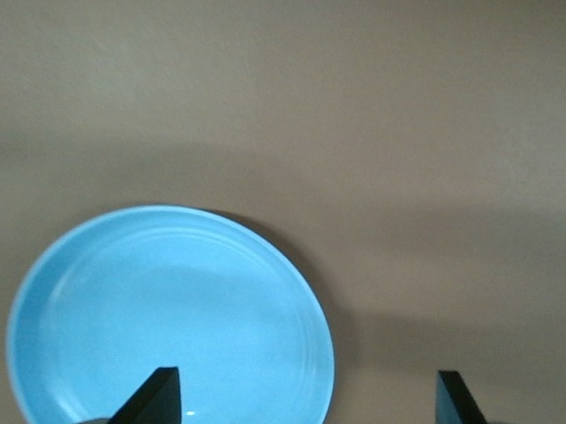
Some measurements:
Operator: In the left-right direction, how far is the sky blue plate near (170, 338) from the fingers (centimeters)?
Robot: About 9.8 cm to the left.
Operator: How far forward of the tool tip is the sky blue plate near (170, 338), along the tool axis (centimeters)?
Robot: Approximately 11.5 cm.
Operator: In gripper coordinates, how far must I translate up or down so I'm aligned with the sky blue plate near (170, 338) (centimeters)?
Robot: Shift 2.9 cm down.
